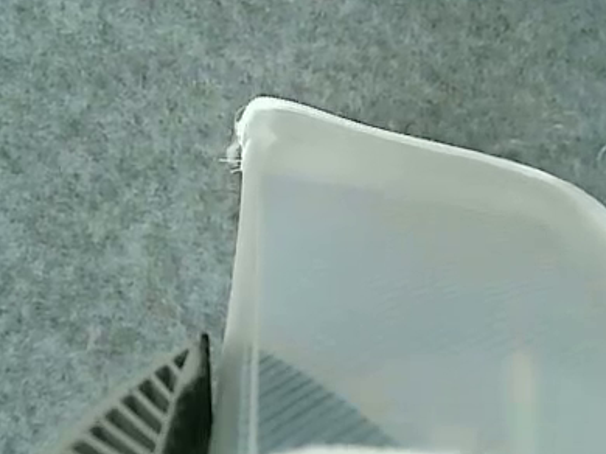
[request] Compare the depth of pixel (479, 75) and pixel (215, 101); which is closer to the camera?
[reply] Pixel (215, 101).
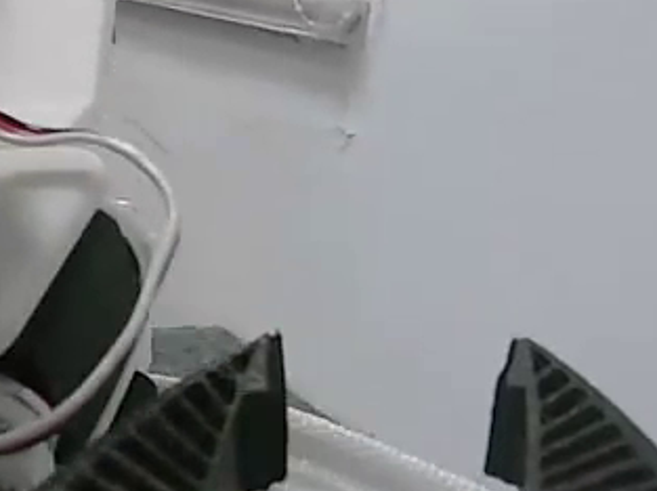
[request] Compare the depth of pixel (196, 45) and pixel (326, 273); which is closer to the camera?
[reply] Pixel (326, 273).
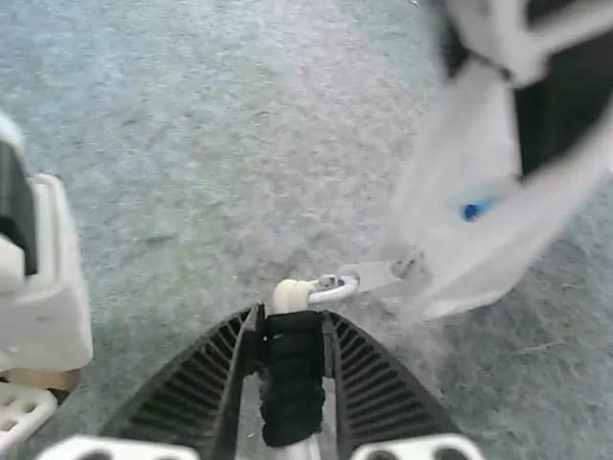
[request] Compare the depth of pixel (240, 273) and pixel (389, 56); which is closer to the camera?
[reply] Pixel (240, 273).
